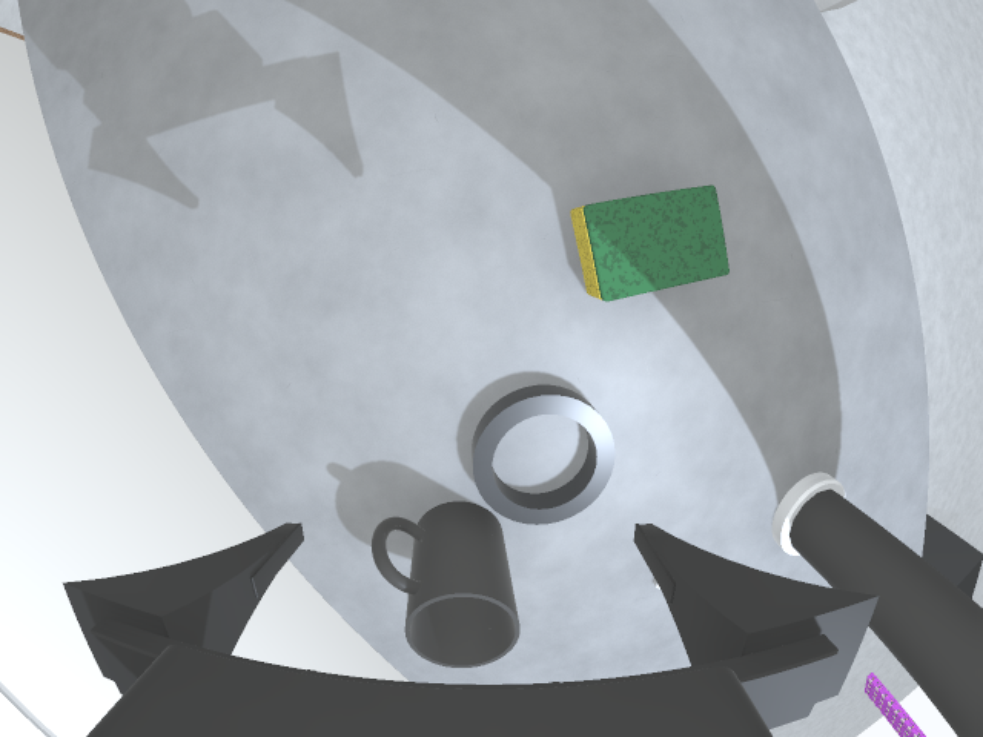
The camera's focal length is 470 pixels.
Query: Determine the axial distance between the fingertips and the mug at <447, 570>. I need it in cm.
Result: About 14.0 cm along the axis.
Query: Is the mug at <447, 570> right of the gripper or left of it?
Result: left
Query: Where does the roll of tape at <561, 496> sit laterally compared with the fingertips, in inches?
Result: Probably 2.3 in right.
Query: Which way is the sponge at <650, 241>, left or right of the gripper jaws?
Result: Looks like right.
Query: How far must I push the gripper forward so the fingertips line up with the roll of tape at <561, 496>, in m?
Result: Looks like 0.217 m.
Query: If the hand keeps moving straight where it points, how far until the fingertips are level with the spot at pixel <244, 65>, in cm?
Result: Around 16.4 cm to go.
